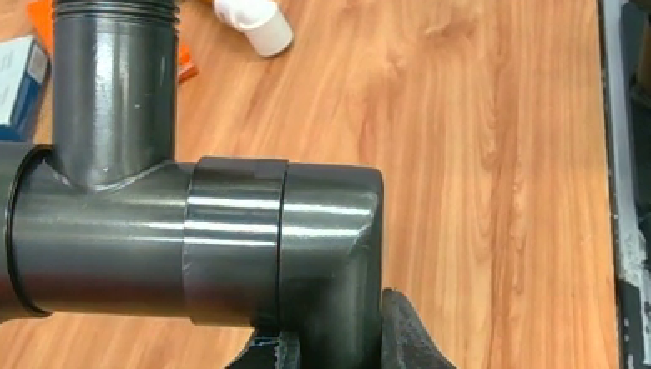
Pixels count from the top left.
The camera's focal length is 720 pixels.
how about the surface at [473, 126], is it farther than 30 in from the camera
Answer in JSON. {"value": false}
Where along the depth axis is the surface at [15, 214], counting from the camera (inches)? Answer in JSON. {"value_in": 4.3}
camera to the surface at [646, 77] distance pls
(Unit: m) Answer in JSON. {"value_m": 0.464}
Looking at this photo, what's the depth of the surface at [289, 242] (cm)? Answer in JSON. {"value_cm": 10.7}
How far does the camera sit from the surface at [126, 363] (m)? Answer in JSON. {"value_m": 0.430}
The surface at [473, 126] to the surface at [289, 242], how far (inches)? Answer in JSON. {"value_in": 16.4}
